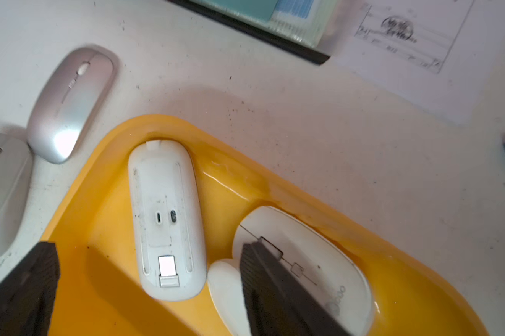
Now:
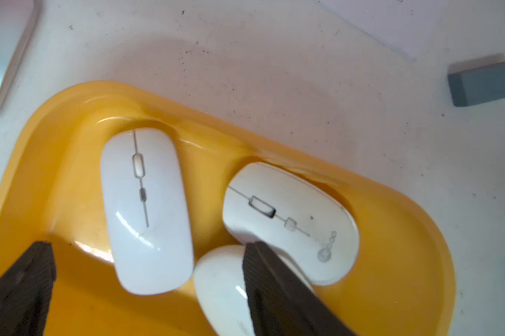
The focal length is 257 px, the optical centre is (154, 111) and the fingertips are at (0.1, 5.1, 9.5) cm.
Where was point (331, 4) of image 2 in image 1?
[366, 74]
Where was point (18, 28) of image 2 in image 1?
[99, 87]
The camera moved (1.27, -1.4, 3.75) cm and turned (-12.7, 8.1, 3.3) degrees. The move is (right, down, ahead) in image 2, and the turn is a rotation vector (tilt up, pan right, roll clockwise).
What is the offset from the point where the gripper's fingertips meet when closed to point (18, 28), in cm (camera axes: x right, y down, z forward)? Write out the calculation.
In image 1: (99, 87)
Lens distortion: small
Corrected for the turn = (99, 87) rotated by (12.7, -8.1, -3.3) degrees = (53, 30)
Parallax in x = 53 - 18 = 35 px
Pixels from centre = 53 - 154 = -101 px
Depth = (focal length · move right - pixels from centre · move ahead) / parallax = (257 · 1.27 - (-101) · 3.75) / 35 = (326.39 - (-378.75)) / 35 = 705.14 / 35 = 20.1 cm
Right of the camera ≈ -10.6 cm
Down from the camera ≈ -6.0 cm
Offset = (right, down, depth) - fingertips = (-10.6, -6.0, 20.1) - (0.1, 5.1, 9.5) = (-10.7, -11.1, 10.6) cm
Is that point where the fingertips would close? no
